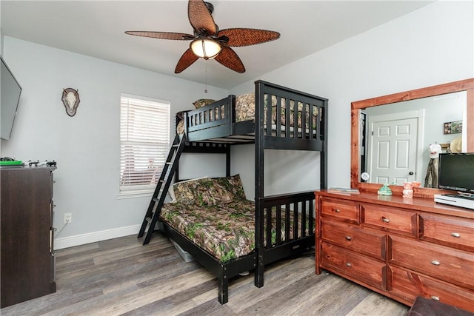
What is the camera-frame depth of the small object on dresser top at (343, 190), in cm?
214.3
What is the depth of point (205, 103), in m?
3.023
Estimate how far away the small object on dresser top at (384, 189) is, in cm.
196.7
